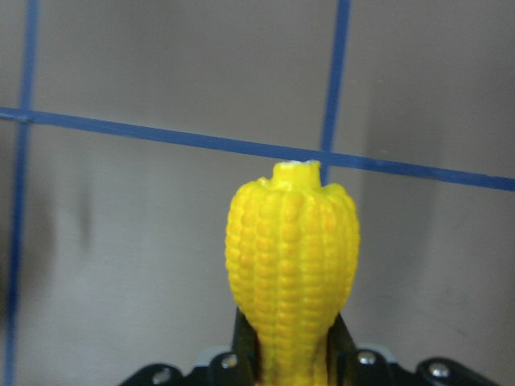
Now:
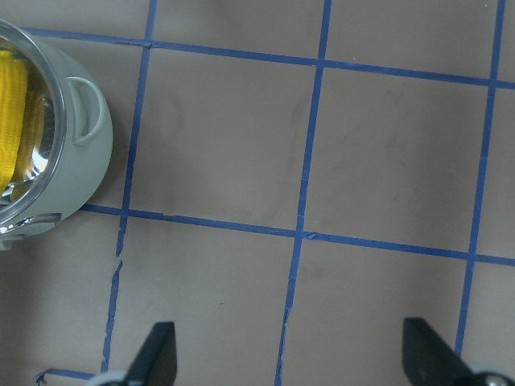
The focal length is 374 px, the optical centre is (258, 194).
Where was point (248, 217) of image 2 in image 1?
out of view
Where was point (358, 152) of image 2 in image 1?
[384, 311]
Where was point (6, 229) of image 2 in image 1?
out of view
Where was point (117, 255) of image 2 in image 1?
out of view
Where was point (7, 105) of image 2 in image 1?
out of view
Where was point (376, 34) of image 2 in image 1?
[426, 109]
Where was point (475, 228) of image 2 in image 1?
out of view
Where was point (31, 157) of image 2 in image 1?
out of view
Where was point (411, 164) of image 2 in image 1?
[473, 334]
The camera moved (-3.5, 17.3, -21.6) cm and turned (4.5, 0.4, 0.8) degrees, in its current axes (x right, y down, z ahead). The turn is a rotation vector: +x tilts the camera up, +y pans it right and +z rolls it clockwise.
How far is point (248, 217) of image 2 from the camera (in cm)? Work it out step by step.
In image 1: out of view, so can't triangulate
Depth ≈ 51.4 cm
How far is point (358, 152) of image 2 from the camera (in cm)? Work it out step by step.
In image 1: (384, 311)
Lens distortion: small
With the camera's turn undone = (384, 311) rotated by (-4.5, -0.4, -0.8) degrees = (386, 342)
Disparity in y = 342 − 152 = 190 px
Pixels from centre = 342 − 194 = 148 px
Depth = (focal length × move down − pixels from centre × move ahead) ÷ disparity = (374 × 17.3 − 148 × (-21.6)) ÷ 190 = (6470.2 − (-3196.8)) ÷ 190 = 9667 ÷ 190 = 50.9 cm
